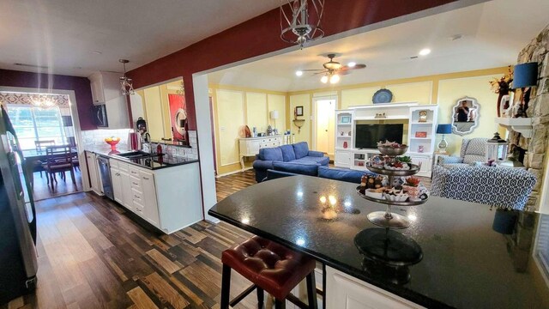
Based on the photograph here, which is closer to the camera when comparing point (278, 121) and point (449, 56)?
point (449, 56)

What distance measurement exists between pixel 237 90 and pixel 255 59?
412cm

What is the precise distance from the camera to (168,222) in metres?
2.92

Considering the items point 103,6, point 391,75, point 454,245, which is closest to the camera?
point 454,245

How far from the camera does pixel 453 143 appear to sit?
5.34 m

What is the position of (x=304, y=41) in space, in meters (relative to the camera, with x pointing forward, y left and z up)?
(1.13, -0.15, 0.58)

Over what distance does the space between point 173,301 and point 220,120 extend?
4.62 metres

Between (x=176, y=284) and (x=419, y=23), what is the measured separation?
4078 millimetres

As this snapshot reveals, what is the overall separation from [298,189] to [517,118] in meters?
3.15

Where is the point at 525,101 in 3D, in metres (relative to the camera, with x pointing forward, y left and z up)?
(2.90, -3.31, 0.70)

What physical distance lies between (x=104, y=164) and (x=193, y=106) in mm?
2273

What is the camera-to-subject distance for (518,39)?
3.02 m

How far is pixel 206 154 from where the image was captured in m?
3.17

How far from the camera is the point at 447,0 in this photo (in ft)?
4.12

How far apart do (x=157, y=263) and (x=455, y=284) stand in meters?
2.58

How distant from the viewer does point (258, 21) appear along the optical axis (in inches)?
84.0

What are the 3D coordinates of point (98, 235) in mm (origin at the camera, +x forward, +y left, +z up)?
(2939, 2357, -1084)

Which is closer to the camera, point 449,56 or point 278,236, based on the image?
point 278,236

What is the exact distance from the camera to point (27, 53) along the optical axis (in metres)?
2.93

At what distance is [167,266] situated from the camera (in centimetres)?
231

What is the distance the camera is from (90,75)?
434cm

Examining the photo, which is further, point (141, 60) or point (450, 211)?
point (141, 60)

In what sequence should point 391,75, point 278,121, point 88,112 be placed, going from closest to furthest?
point 88,112
point 391,75
point 278,121
